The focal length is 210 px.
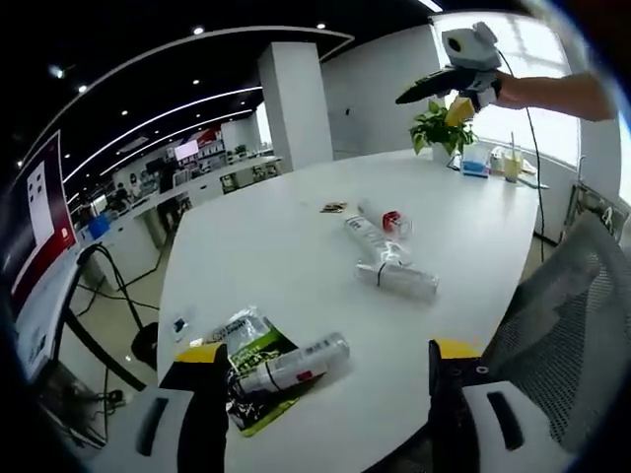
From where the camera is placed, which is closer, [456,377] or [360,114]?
[456,377]

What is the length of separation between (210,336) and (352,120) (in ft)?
11.946

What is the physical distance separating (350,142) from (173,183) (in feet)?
10.294

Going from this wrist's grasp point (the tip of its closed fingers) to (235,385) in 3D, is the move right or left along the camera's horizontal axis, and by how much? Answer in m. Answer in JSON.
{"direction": "left", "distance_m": 0.090}

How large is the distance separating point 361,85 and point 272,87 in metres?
1.383

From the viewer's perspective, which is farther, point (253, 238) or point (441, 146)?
point (441, 146)

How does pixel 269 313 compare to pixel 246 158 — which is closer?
pixel 269 313

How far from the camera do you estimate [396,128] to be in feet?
8.179

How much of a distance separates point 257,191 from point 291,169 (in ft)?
6.780

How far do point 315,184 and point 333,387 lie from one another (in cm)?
76.7

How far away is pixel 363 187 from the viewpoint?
0.703 m

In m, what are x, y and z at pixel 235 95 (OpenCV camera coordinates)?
(-2.303, -3.960, 3.895)

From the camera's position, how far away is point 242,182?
14.856ft

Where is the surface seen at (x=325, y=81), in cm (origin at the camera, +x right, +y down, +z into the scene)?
(2.0, -313.0, 295.5)

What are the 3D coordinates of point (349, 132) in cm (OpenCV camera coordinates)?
(42.7, -201.6, 318.4)

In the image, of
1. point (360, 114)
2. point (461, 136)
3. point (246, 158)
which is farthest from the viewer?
point (246, 158)

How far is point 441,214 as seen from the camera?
45.4 cm

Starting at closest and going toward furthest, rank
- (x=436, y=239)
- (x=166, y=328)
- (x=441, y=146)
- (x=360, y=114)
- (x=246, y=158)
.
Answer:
(x=166, y=328) → (x=436, y=239) → (x=441, y=146) → (x=360, y=114) → (x=246, y=158)

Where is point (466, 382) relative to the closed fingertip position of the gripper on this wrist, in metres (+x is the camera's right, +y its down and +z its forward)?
(0.058, 0.002, -0.070)

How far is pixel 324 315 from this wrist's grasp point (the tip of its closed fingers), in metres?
0.142

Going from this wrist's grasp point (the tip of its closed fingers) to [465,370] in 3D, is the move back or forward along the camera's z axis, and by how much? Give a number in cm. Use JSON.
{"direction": "back", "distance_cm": 6.2}

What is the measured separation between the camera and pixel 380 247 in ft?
1.114

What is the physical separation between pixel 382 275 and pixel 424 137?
1.106 metres

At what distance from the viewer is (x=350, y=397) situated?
0.164 meters

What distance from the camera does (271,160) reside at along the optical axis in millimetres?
2329

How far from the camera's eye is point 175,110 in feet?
9.979

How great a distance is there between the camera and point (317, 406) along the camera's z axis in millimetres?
160
